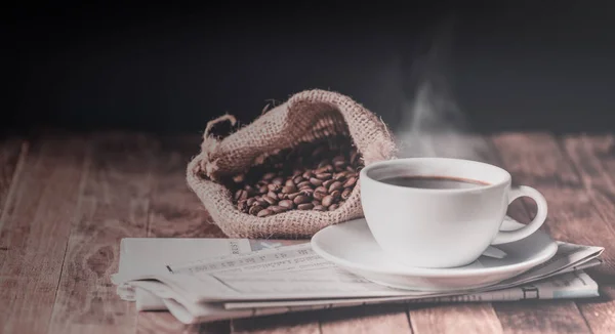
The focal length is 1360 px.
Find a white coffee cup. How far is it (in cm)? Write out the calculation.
Location: (442, 211)
Opposite edges: (364, 209), (544, 213)
Size in the image = sqrt((544 - 364)^2 + (213 - 209)^2) = 180 px
Real size ≈ 10.9 cm
Depth = focal length * real size / size in the image = 1360 * 10.9 / 180 = 82.4 cm
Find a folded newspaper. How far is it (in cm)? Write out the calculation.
Location: (300, 279)
Opposite edges: (112, 279), (596, 283)
Size in the image = sqrt((596 - 112)^2 + (283 - 279)^2) = 484 px
Real size ≈ 29.9 cm
Depth = focal length * real size / size in the image = 1360 * 29.9 / 484 = 84.0 cm
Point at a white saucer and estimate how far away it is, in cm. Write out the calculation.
Location: (397, 275)
Opposite edges: (313, 248), (546, 260)
Size in the image = sqrt((546 - 313)^2 + (260 - 248)^2) = 233 px
Real size ≈ 14.4 cm
Depth = focal length * real size / size in the image = 1360 * 14.4 / 233 = 84.1 cm
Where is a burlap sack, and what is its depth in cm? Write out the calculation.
Location: (283, 135)
Opposite edges: (201, 199), (377, 119)
Size in the image = sqrt((377 - 201)^2 + (199 - 119)^2) = 193 px
Real size ≈ 14.5 cm
Depth = focal length * real size / size in the image = 1360 * 14.5 / 193 = 102.2 cm
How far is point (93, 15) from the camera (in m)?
1.366
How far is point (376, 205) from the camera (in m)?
0.829
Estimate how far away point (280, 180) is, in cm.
101.0
